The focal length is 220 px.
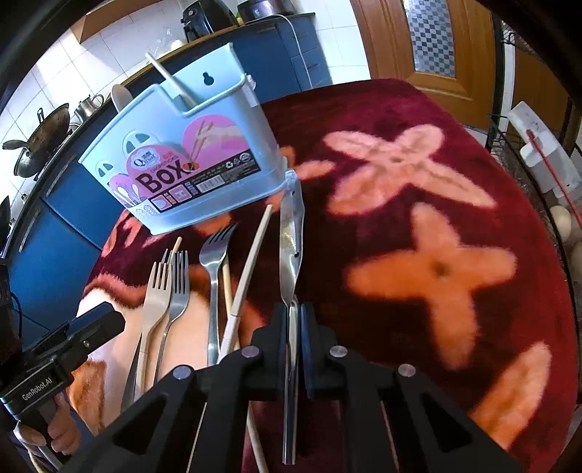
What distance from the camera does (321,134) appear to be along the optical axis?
0.769 ft

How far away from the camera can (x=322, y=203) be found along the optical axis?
0.171 m

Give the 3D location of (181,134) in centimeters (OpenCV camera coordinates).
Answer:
(-8.5, -9.2, 14.0)

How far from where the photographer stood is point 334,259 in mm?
137

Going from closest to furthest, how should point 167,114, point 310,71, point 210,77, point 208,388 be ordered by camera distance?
point 208,388 < point 167,114 < point 210,77 < point 310,71

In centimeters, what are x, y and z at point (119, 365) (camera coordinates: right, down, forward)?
(-16.3, 10.7, 14.4)

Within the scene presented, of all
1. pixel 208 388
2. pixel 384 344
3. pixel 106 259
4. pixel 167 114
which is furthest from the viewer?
pixel 106 259

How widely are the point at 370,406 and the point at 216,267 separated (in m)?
0.133

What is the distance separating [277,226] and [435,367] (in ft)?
0.473

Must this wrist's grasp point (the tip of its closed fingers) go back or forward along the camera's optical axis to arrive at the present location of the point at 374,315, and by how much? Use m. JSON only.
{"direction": "back", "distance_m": 0.019}

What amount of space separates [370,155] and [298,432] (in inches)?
8.81

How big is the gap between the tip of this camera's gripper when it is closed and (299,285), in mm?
18

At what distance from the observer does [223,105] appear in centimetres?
13.0

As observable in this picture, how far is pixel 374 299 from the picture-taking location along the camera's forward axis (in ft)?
0.375

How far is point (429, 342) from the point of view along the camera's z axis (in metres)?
0.091

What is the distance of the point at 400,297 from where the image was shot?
10.9 cm

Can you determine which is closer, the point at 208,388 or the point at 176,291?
the point at 208,388

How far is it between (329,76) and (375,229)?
1550 millimetres

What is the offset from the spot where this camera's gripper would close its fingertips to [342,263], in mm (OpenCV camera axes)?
(30, -30, 4)

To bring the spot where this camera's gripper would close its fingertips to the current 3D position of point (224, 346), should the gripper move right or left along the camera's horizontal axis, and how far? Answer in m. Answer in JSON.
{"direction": "left", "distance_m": 0.040}

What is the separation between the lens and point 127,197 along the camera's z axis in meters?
0.188

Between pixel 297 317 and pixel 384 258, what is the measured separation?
6.2 centimetres

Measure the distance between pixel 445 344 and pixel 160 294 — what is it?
0.205 meters

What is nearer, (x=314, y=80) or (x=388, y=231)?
(x=388, y=231)

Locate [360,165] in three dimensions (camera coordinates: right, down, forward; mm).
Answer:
(63, -79, 185)

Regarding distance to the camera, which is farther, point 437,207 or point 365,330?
point 437,207

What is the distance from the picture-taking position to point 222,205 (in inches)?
8.23
